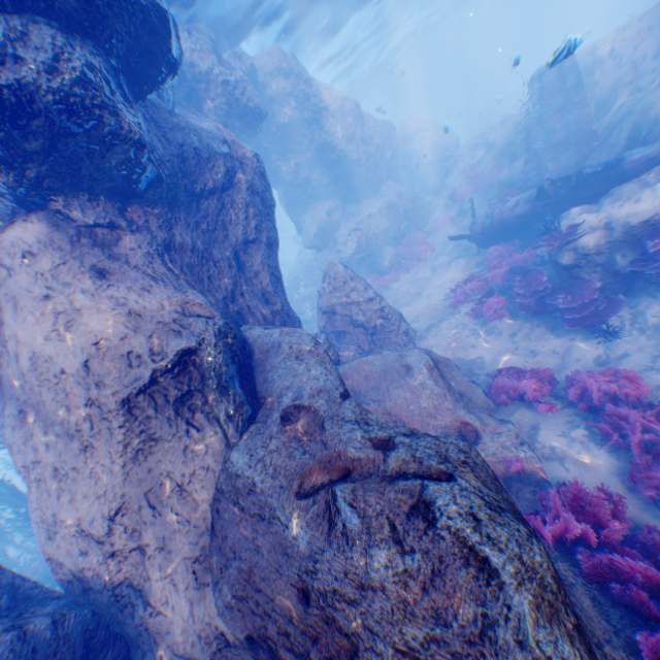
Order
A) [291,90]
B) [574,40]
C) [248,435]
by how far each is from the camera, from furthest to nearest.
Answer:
[291,90] > [574,40] > [248,435]

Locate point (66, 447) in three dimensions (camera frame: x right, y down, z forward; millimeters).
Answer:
(-3749, 1665, 4695)

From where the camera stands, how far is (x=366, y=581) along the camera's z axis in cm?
282

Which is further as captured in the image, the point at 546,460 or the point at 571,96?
the point at 571,96

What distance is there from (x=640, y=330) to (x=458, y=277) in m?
7.23

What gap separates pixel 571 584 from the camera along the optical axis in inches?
151

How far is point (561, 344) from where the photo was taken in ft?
29.7

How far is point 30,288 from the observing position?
16.4 ft

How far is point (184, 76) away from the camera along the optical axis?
38.4 feet

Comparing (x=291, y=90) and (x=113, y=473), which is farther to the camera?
(x=291, y=90)

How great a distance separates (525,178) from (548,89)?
355 cm

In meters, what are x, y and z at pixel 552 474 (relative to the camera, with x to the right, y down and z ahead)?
(3.96, 2.58, 5.88)

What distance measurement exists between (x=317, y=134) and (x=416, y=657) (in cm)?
2094

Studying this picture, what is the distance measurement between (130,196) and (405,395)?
22.7ft

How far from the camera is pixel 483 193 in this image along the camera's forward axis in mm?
18625

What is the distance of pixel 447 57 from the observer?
45188 millimetres

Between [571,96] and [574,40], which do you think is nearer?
[574,40]

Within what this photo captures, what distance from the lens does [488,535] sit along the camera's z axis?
259 cm

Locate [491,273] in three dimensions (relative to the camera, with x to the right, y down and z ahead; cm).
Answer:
(594, -207, 1214)

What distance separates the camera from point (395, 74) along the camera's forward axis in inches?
1906

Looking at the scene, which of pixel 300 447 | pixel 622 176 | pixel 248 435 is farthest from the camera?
pixel 622 176

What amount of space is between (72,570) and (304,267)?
24.8 meters

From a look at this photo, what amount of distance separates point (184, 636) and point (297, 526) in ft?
8.46
